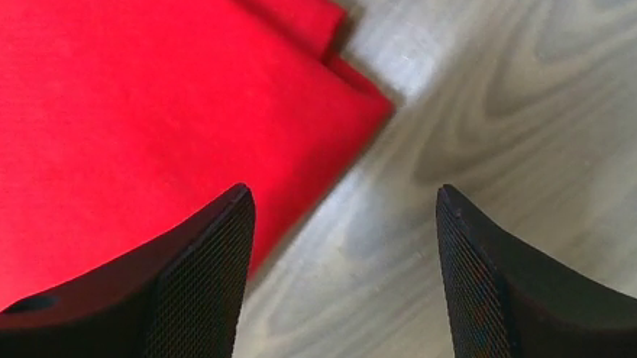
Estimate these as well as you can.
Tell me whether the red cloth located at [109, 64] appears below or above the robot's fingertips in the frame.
above
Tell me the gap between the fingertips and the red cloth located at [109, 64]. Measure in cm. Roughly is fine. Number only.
9
